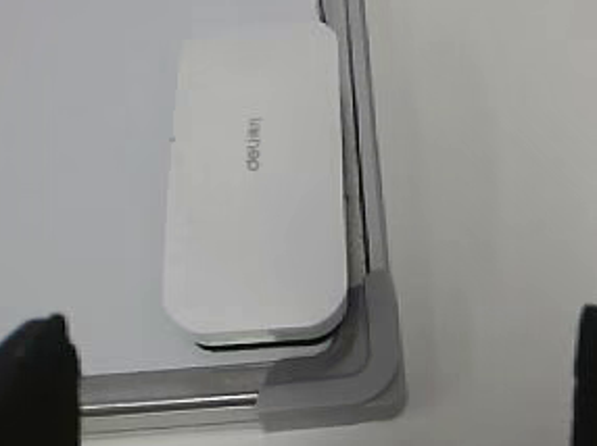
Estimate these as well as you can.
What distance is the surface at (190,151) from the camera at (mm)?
It's roughly 367 mm from the lens.
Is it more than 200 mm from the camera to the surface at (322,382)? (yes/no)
Yes.
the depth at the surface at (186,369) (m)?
0.343 m or so.
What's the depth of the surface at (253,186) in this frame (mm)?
I'd estimate 355 mm.
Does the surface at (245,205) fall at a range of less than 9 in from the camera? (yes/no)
No.
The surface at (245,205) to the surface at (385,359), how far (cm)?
7.0 cm or so.
